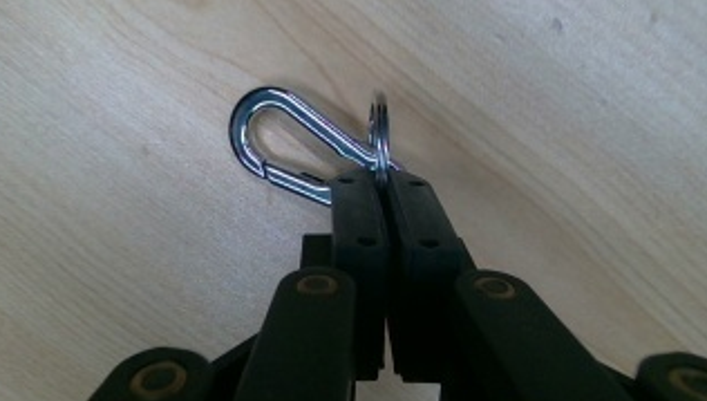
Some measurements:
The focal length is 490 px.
Find the distance between the spot at pixel [632, 269] and the camera.
Approximately 128 mm
For the silver carabiner at [283, 144] and the spot at pixel [238, 366], whose distance to the camera is larger?
The silver carabiner at [283, 144]
What depth does the camera see the spot at pixel [323, 274] at?
Approximately 76 mm
Camera distance of the spot at pixel [705, 173]?
Approximately 123 mm
Which is nearer in depth, the spot at pixel [493, 310] or the spot at pixel [41, 348]?
The spot at pixel [493, 310]
i need the depth for the spot at pixel [338, 39]
Approximately 120 mm
